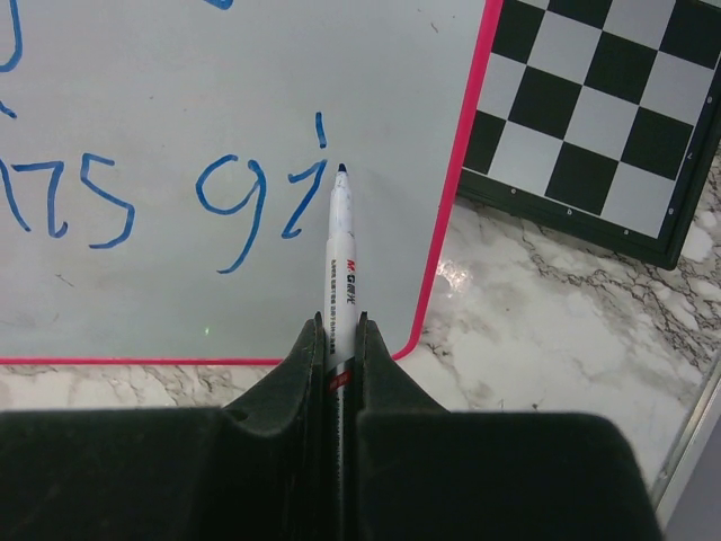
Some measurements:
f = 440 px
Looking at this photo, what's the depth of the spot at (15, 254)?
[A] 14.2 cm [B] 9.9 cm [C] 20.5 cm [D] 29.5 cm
C
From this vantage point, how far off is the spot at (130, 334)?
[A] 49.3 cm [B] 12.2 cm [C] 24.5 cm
C
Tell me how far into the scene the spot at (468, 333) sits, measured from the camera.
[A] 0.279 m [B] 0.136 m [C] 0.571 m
A
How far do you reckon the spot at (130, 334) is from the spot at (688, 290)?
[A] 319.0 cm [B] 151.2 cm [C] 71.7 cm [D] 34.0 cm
D
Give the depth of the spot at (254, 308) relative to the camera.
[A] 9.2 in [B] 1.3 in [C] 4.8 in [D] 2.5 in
A
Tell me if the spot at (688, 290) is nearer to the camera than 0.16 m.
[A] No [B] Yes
A
